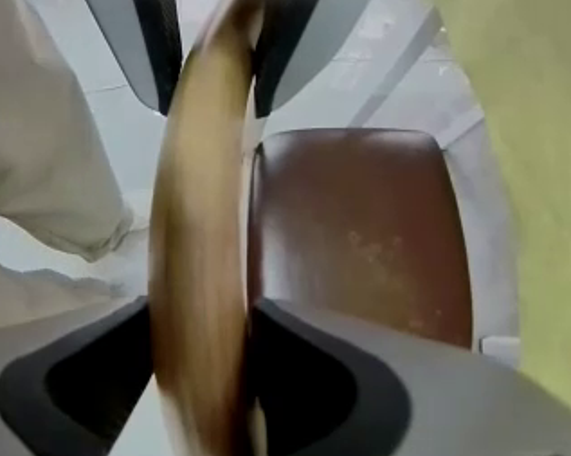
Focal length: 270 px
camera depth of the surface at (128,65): 8.3 centimeters
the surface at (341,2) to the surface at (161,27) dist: 6.5 centimeters
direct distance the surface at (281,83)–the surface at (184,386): 12.5 centimeters
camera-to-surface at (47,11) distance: 75.6 centimeters
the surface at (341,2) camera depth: 7.1 centimeters
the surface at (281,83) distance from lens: 10.3 centimeters
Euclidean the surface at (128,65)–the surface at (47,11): 165.7 centimeters
